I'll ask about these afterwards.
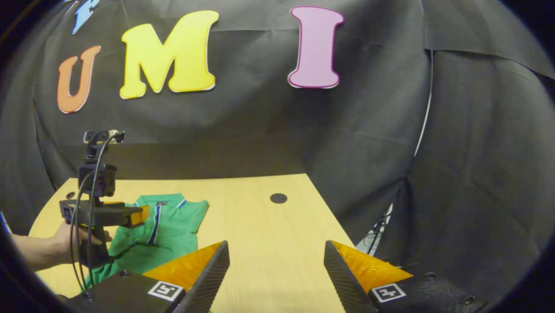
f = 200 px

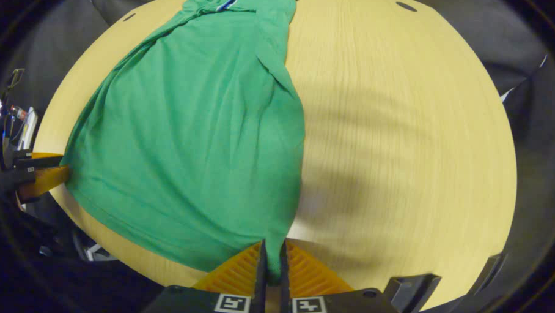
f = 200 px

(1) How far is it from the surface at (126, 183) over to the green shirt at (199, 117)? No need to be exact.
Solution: 105 mm
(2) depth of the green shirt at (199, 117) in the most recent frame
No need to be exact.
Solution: 161 mm
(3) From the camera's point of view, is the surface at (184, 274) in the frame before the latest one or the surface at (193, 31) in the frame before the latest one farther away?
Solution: the surface at (193, 31) in the frame before the latest one
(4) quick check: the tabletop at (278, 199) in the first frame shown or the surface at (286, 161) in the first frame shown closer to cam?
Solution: the tabletop at (278, 199) in the first frame shown
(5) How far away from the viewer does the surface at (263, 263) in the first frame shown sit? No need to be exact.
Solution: 357 mm
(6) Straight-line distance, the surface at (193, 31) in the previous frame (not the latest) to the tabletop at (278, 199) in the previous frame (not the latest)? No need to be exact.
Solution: 647 mm
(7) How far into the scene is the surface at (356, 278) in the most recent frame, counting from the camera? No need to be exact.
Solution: 117 mm
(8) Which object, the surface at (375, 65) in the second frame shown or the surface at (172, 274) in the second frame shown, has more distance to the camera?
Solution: the surface at (375, 65) in the second frame shown
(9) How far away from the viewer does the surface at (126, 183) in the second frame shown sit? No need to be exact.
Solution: 147 mm
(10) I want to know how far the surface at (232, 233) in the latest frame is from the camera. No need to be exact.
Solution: 135 mm
